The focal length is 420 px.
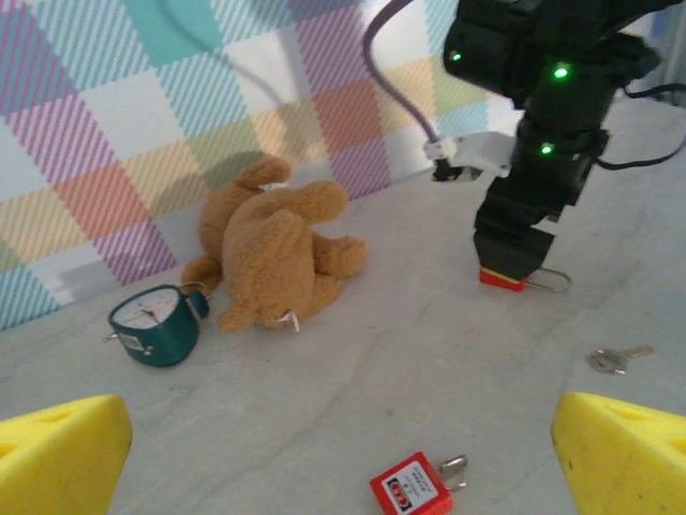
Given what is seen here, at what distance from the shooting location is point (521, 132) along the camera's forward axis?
325mm

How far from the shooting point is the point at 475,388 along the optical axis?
0.360m

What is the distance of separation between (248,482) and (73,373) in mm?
281

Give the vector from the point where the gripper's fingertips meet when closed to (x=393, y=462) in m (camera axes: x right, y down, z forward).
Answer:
(0.044, 0.124, 0.235)

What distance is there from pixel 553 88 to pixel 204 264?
0.423 m

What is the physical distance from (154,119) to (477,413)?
1.592 ft

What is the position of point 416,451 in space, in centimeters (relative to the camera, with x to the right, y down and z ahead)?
(6.3, 15.1, 33.0)

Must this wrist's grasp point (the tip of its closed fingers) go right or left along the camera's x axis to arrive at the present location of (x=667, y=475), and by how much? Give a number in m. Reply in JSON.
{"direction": "right", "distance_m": 0.049}

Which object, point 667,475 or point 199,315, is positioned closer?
point 667,475

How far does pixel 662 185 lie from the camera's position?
0.514 meters

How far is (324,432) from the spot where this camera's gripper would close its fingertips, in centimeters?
29.1

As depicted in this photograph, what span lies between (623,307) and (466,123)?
0.372 meters

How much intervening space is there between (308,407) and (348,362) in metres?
0.059

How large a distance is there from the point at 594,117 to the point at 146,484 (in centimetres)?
45.6

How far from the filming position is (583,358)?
1.176ft

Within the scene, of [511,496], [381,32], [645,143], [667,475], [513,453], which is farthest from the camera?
[645,143]

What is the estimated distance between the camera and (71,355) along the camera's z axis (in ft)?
1.687

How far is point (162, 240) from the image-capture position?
601mm

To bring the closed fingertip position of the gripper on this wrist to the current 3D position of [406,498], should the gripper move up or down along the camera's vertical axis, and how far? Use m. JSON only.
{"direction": "down", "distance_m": 0.129}

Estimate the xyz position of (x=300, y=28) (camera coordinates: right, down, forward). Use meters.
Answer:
(-0.045, -0.283, 0.513)

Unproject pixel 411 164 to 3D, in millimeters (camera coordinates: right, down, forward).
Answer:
(116, -148, 660)

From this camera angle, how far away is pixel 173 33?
1.564 ft

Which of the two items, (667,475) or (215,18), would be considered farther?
(215,18)

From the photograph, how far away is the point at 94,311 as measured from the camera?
574mm

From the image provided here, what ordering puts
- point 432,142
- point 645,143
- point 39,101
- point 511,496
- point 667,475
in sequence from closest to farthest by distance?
point 667,475, point 511,496, point 432,142, point 39,101, point 645,143

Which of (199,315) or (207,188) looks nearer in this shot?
(199,315)

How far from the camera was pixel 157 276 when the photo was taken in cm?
61.6
